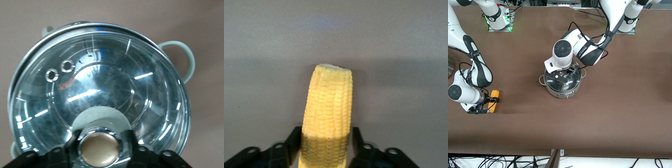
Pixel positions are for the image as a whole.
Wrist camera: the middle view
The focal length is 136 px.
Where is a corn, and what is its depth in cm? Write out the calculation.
Pixel: (329, 108)
Endpoints: (303, 115), (351, 120)
Span in the image = √((351 − 303)² + (120 − 115)²) = 48 px
Real span ≈ 4.5 cm
Distance from the camera = focal length × real span ÷ span in the image = 136 × 4.5 ÷ 48 = 12.8 cm
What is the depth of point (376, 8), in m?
0.135
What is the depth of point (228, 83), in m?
0.161
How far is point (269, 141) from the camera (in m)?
0.176
